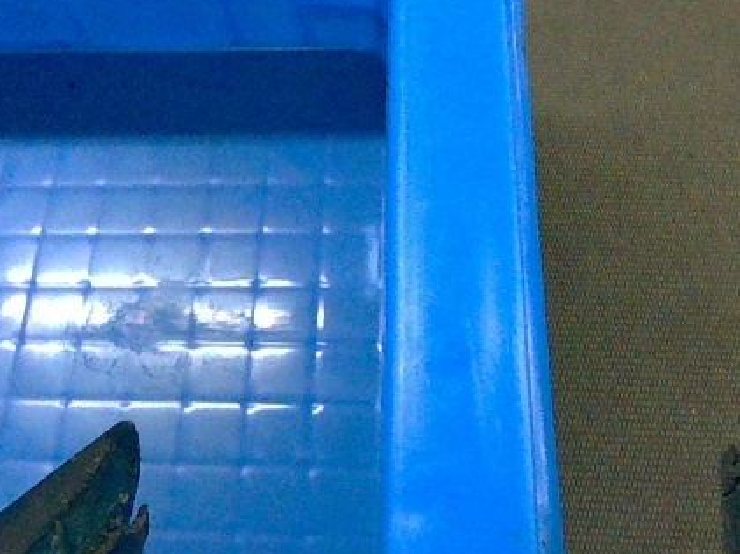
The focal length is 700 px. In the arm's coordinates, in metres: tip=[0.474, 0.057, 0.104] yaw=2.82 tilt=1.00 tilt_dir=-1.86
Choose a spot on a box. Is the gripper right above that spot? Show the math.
Box: at (142, 314)
Where the gripper would land: (427, 440)
Offset right in the image ≈ -0.097 m
Offset up in the image ≈ 0.076 m
Image right, in the arm's axes = (cos(yaw), sin(yaw)) = (cos(2.82), sin(2.82)) = (-0.949, 0.316)
Image up, in the arm's axes = (-sin(yaw), cos(yaw)) = (-0.316, -0.949)
Move = offset right · image right + offset up · image up = -0.097 · (-0.949, 0.316) + 0.076 · (-0.316, -0.949) = (0.068, -0.103) m
Target = tip + move = (0.474, 0.057) + (0.068, -0.103) = (0.542, -0.046) m
Distance to move = √(0.068² + (-0.103)²) = 0.123 m
Lined up (within 0.02 m)? 0.123 ≥ 0.02, so no
